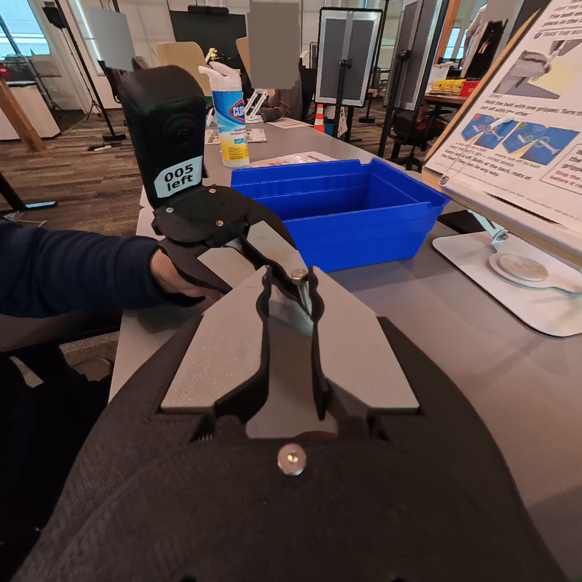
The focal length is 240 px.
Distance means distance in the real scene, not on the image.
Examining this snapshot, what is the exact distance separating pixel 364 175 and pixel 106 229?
7.419 feet

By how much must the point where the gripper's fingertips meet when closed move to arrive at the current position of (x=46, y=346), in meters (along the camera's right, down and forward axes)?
(-0.376, 0.099, 0.223)

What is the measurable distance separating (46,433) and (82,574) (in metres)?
0.389

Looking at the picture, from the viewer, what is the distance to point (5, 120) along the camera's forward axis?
3.659 m

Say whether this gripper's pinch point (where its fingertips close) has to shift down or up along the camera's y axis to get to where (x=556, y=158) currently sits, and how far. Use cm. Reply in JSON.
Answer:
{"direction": "up", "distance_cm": 12.6}

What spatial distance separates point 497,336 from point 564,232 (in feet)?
0.414

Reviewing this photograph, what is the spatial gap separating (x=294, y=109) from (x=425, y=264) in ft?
6.770

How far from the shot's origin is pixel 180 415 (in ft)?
0.202

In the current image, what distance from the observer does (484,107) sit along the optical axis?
325 mm

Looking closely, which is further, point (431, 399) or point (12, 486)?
point (12, 486)

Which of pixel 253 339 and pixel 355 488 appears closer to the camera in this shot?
pixel 355 488

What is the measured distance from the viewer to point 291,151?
0.915 meters

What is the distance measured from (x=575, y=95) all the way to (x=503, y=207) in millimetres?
126

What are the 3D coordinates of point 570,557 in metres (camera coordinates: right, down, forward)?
(0.183, 0.175, 0.160)

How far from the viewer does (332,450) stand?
5.1 cm

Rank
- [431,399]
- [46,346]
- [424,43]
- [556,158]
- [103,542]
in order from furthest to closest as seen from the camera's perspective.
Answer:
1. [424,43]
2. [46,346]
3. [556,158]
4. [431,399]
5. [103,542]

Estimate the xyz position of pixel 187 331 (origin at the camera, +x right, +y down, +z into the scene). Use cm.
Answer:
(-3.7, 1.4, 8.7)

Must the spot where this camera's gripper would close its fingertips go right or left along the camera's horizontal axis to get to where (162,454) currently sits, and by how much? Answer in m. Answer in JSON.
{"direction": "left", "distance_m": 0.028}

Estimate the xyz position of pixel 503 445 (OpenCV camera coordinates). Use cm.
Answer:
(18.0, 13.2, 20.8)

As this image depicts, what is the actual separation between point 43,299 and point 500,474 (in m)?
0.453

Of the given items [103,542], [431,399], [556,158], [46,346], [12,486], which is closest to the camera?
[103,542]

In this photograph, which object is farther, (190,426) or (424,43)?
(424,43)

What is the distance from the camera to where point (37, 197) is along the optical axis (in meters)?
2.484

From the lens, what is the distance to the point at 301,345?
0.282 meters

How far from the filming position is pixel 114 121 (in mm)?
4902

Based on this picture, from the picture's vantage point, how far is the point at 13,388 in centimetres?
28.7

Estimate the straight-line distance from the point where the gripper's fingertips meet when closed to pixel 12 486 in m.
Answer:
0.343
